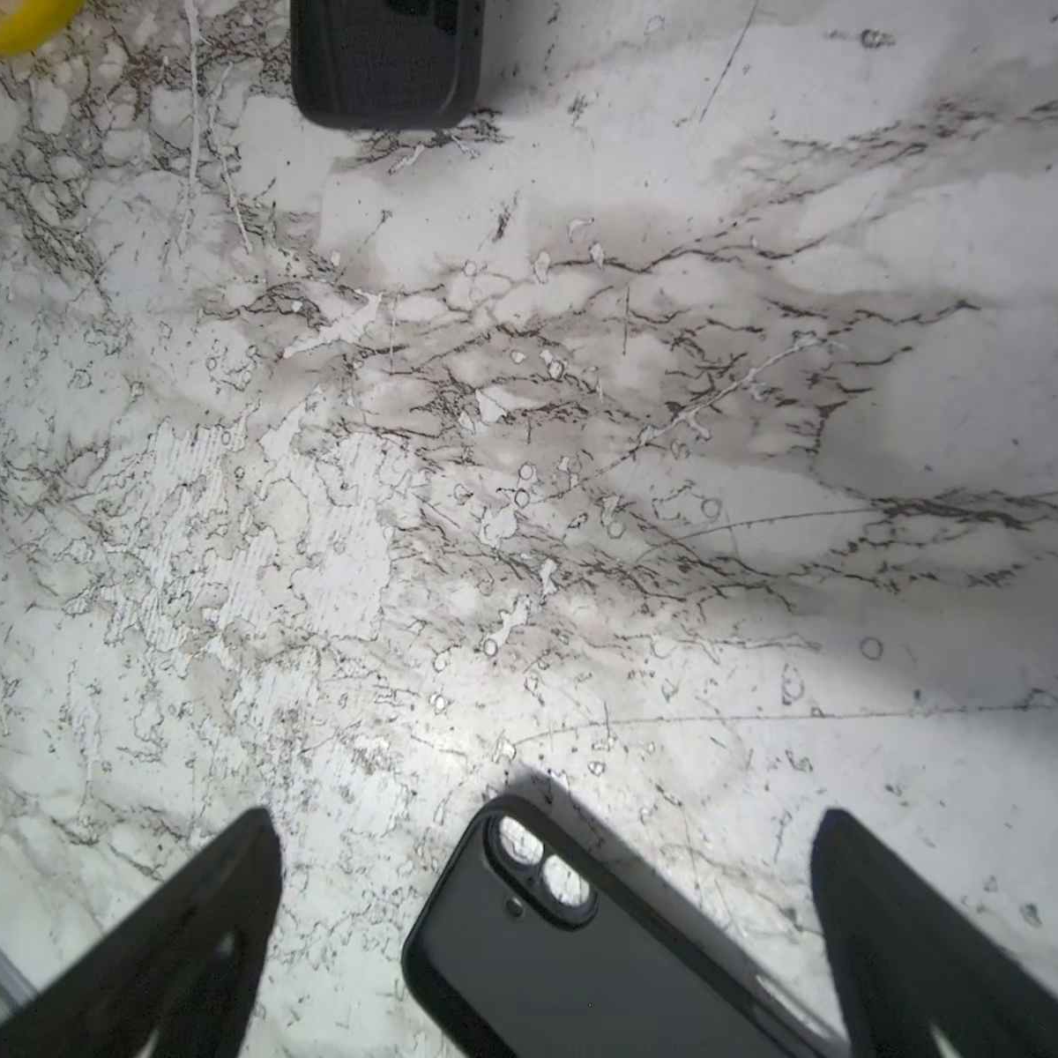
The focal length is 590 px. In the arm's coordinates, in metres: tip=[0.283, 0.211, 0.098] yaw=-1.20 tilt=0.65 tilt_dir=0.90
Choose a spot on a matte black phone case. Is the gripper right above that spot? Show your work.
Matte black phone case: at (529, 986)
Where the gripper would land: (648, 714)
Offset right in the image ≈ -0.039 m
Offset up in the image ≈ -0.080 m
Image right, in the arm's axes = (cos(yaw), sin(yaw)) = (cos(-1.20), sin(-1.20)) = (0.362, -0.932)
Image up, in the arm's axes = (-sin(yaw), cos(yaw)) = (0.932, 0.362)
Move = offset right × image right + offset up × image up = -0.039 × (0.362, -0.932) + (-0.080) × (0.932, 0.362) = (-0.089, 0.007) m
New position = tip + move = (0.283, 0.211) + (-0.089, 0.007) = (0.194, 0.218) m
Length of the move = √((-0.089)² + 0.007²) = 0.089 m
Lined up (within 0.02 m)? 0.089 ≥ 0.02, so no
